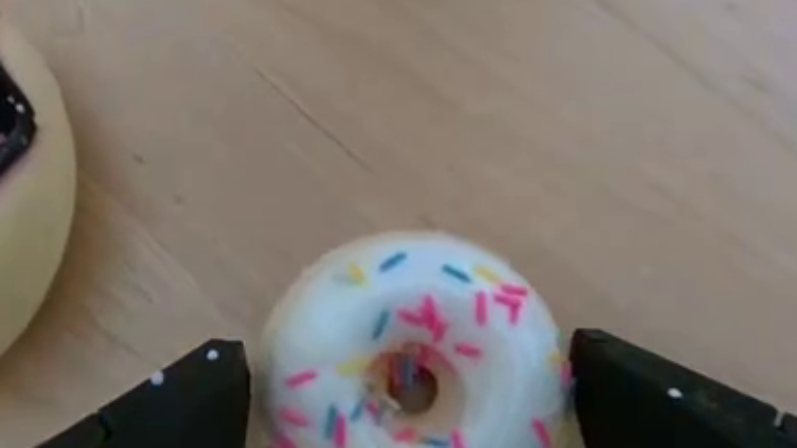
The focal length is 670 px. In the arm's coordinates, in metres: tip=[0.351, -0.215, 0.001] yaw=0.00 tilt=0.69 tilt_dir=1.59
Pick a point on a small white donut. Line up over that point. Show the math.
Small white donut: pixel (407, 407)
Where the gripper would land: (414, 357)
Offset right in the image ≈ -0.002 m
Offset up in the image ≈ -0.009 m
Image right, in the arm's axes = (cos(yaw), sin(yaw)) = (cos(0.00), sin(0.00)) = (1.000, 0.000)
Image up, in the arm's axes = (-sin(yaw), cos(yaw)) = (0.000, 1.000)
Move = offset right · image right + offset up · image up = -0.002 · (1.000, 0.000) + (-0.009) · (0.000, 1.000) = (-0.002, -0.009) m
Goal = tip + move = (0.351, -0.215) + (-0.002, -0.009) = (0.349, -0.224) m
Length of the move = √((-0.002)² + (-0.009)²) = 0.009 m
Already lined up (within 0.02 m)? 0.009 < 0.02, so yes
